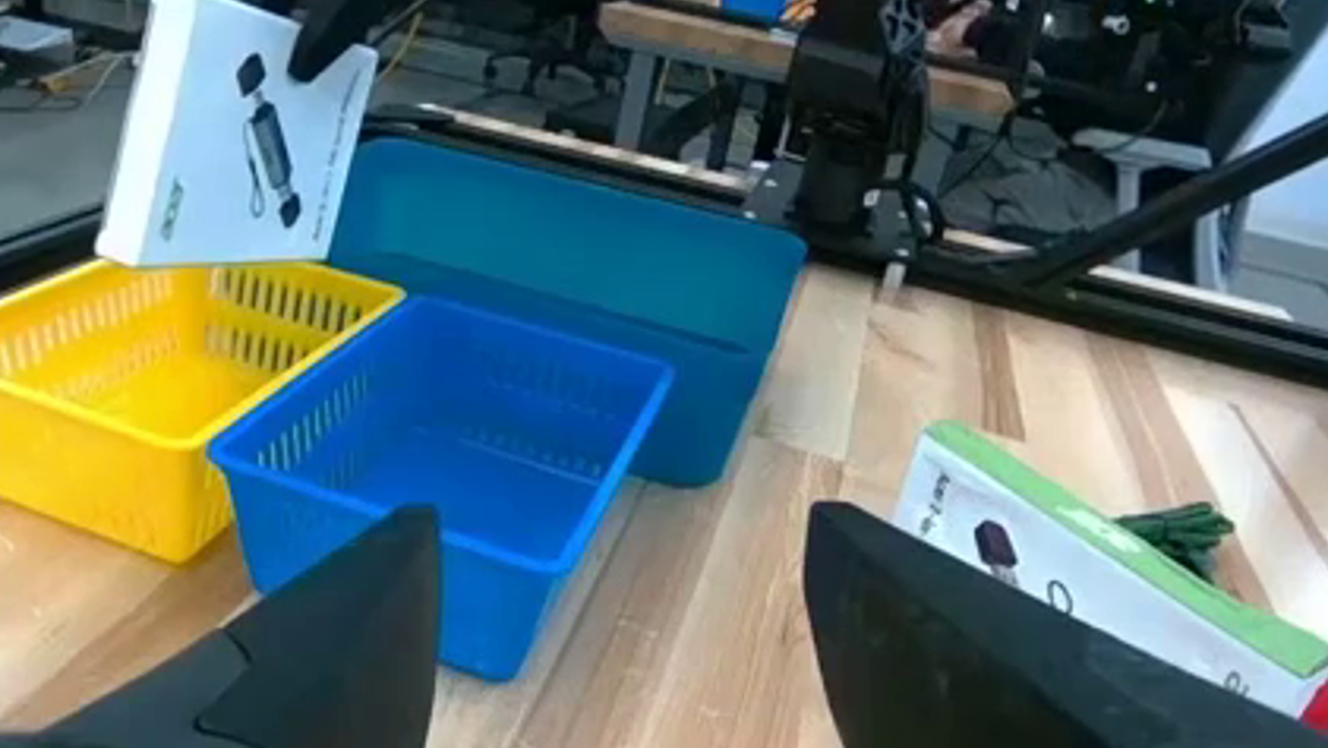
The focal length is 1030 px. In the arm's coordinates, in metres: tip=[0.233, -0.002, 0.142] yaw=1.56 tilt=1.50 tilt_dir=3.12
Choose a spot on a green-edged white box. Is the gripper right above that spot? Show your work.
Green-edged white box: pixel (992, 516)
Going straight down, the gripper lands: below the picture
Error right in the picture ≈ 0.137 m
Error up in the picture ≈ 0.163 m
Picture right, in the arm's axes = (cos(yaw), sin(yaw)) = (cos(1.56), sin(1.56)) = (0.011, 1.000)
Picture up, in the arm's axes = (-sin(yaw), cos(yaw)) = (-1.000, 0.011)
Move = error right · picture right + error up · picture up = 0.137 · (0.011, 1.000) + 0.163 · (-1.000, 0.011) = (-0.161, 0.139) m
Target = tip + move = (0.233, -0.002) + (-0.161, 0.139) = (0.072, 0.137) m
Distance to move = √((-0.161)² + 0.139²) = 0.213 m
Lined up (within 0.02 m)? 0.213 ≥ 0.02, so no
